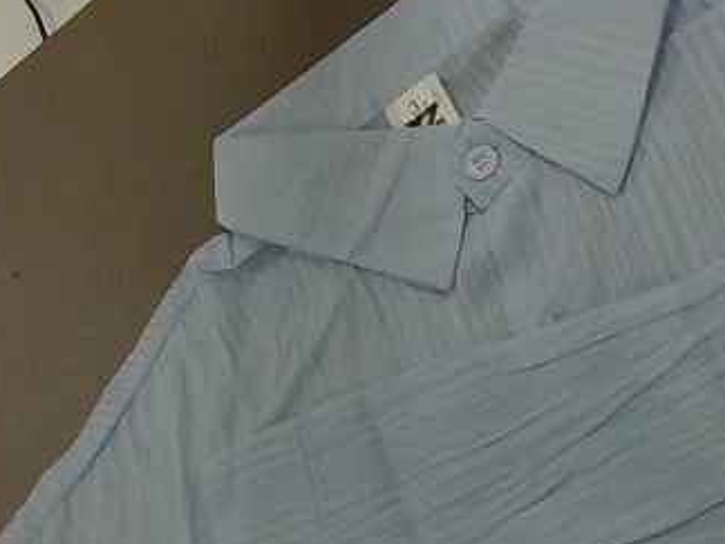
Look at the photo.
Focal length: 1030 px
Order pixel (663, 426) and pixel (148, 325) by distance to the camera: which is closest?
pixel (663, 426)

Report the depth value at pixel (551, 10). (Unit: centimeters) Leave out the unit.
36.6

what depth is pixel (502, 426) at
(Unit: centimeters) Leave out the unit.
33.7

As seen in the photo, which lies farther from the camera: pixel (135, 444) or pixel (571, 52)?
pixel (135, 444)

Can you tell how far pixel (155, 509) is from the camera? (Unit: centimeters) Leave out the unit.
42.1

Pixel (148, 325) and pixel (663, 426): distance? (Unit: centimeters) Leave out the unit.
23.2

